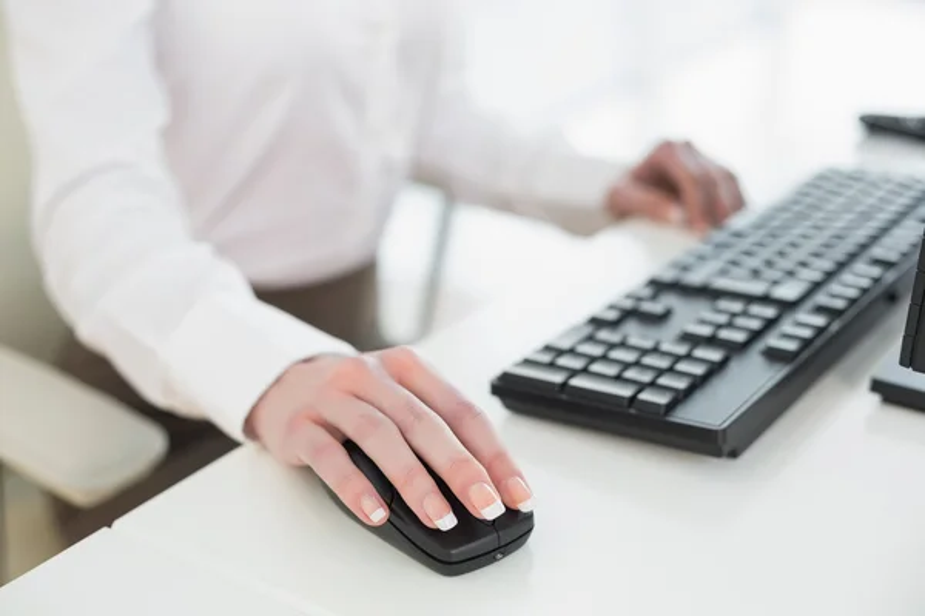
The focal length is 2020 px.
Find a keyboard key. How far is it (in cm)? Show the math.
Pixel: (603, 390)
Endpoints: (566, 385), (634, 395)
Apparent span = sqrt((634 - 566)^2 + (395 - 385)^2) = 69 px
Physical span: about 3.3 cm
Depth = focal length * physical span / apparent span = 2020 * 3.3 / 69 = 96.6 cm
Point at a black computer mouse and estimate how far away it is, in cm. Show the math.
Pixel: (438, 542)
Endpoints: (329, 488), (511, 553)
Apparent span = sqrt((511 - 329)^2 + (553 - 488)^2) = 193 px
Physical span: about 8.4 cm
Depth = focal length * physical span / apparent span = 2020 * 8.4 / 193 = 87.9 cm
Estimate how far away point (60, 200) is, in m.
1.118
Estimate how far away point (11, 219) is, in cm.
131.1
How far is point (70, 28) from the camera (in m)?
1.146
